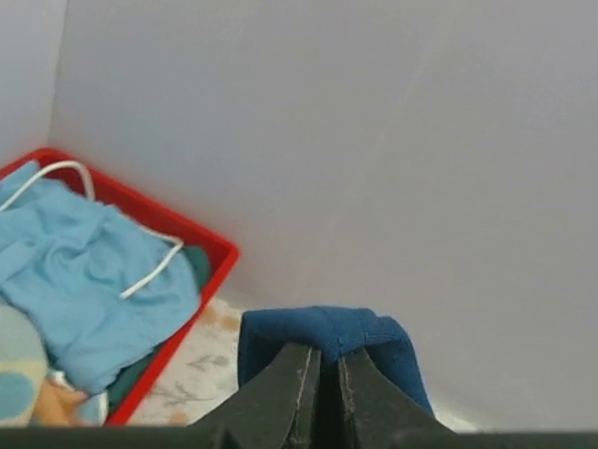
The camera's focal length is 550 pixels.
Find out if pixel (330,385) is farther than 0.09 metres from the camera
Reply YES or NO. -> YES
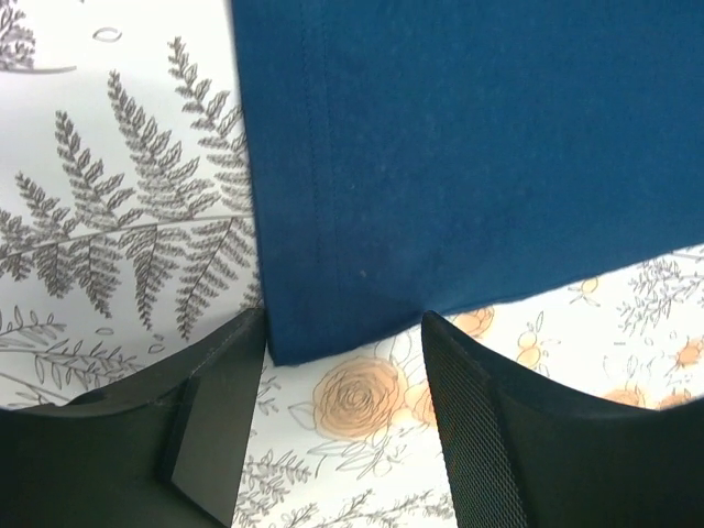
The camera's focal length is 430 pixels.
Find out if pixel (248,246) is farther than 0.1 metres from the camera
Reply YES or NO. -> YES
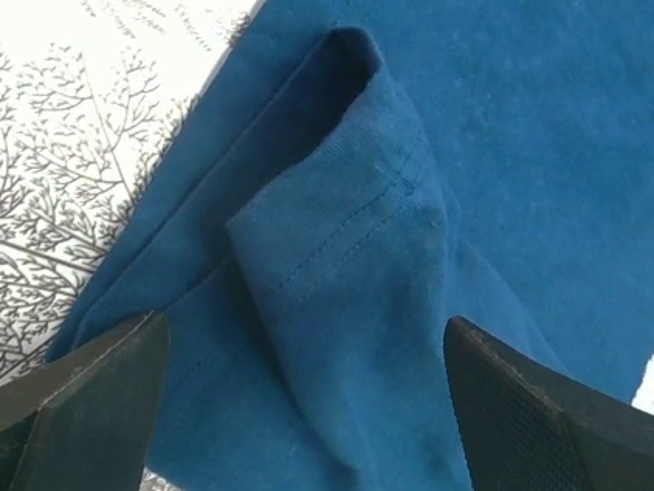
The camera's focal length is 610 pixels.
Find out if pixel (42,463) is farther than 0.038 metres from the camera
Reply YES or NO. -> YES
